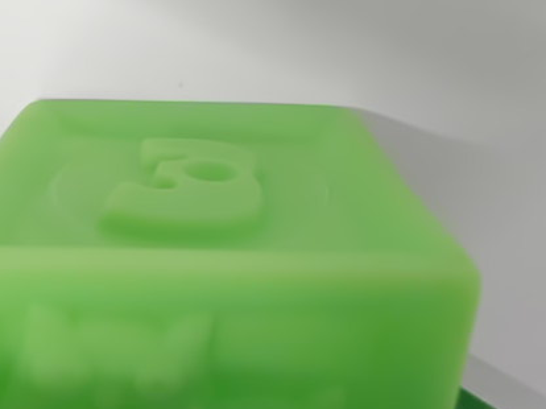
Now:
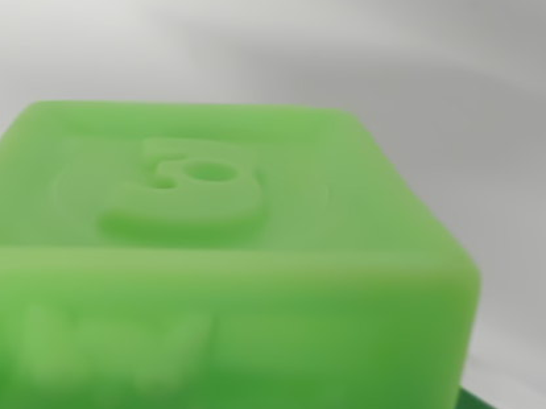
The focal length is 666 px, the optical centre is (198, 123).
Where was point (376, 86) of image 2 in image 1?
[521, 192]
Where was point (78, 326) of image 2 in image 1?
moved
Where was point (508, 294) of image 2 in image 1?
out of view
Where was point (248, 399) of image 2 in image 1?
moved
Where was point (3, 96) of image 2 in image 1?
out of view
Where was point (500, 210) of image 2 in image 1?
out of view
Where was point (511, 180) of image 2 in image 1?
out of view
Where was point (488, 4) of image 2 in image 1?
out of view
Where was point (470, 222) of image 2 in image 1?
out of view
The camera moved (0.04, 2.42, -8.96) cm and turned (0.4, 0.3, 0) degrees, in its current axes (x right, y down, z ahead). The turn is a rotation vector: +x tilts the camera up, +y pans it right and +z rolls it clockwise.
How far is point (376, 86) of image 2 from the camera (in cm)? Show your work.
Same point in image 1: (521, 192)
Lens distortion: small
Without the rotation = (521, 192) rotated by (-0.4, -0.3, 0) degrees = (517, 197)
Shift in x = 517 − 376 = 141 px
Pixels from centre = 517 − 198 = 319 px
Depth = (focal length × move right − pixels from centre × move ahead) ÷ shift = (666 × 0.04 − 319 × (-8.96)) ÷ 141 = (26.64 − (-2858.24)) ÷ 141 = 2884.88 ÷ 141 = 20.5 cm
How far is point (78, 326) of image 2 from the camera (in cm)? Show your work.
Same point in image 1: it moved, so can't triangulate
Depth by eye ≈ 6.9 cm
